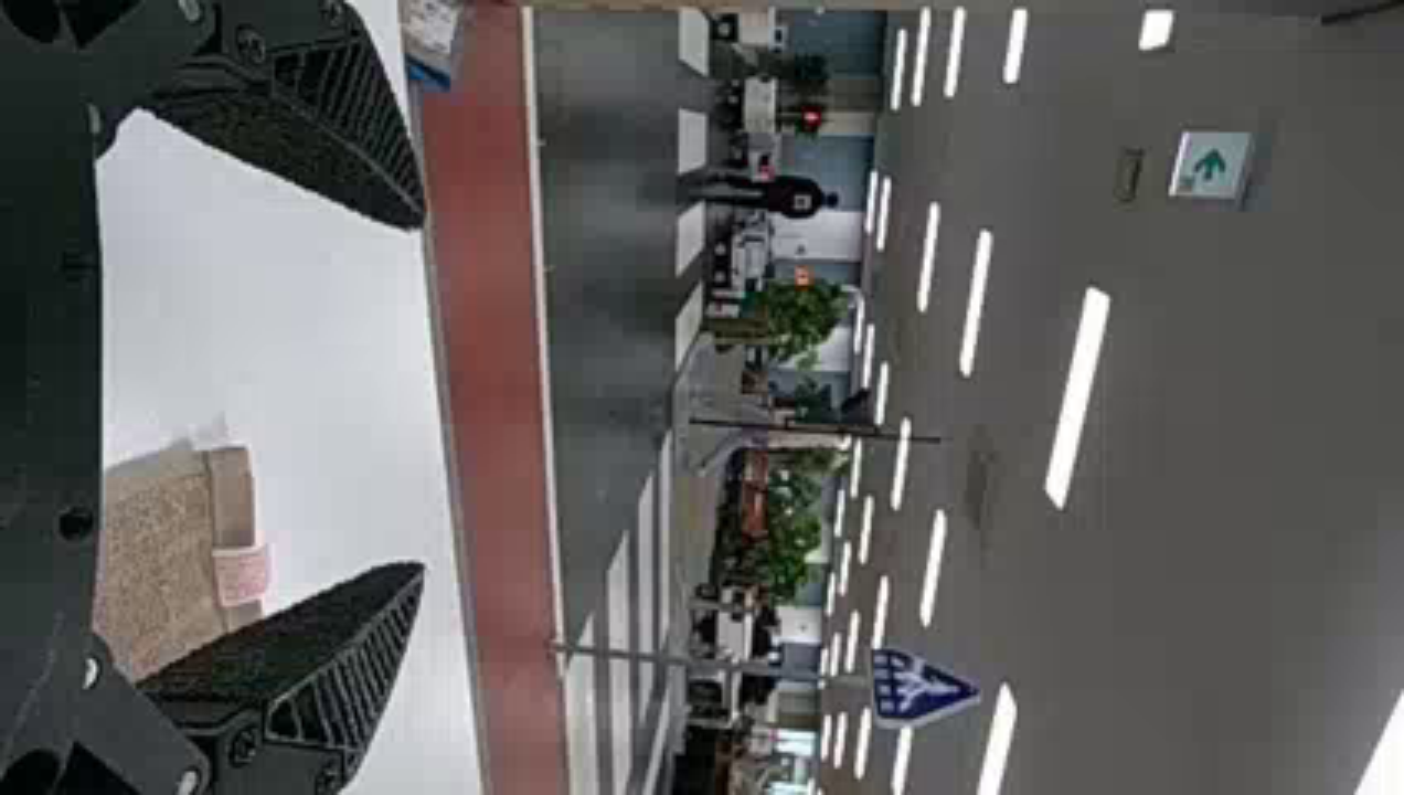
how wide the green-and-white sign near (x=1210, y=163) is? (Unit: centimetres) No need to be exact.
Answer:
24 centimetres.
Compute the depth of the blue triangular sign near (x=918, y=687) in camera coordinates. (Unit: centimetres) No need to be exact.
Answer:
320 centimetres.
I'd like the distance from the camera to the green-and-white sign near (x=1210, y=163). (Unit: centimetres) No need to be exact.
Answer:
255 centimetres.
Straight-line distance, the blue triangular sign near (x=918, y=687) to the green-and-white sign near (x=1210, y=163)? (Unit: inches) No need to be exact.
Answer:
94 inches.
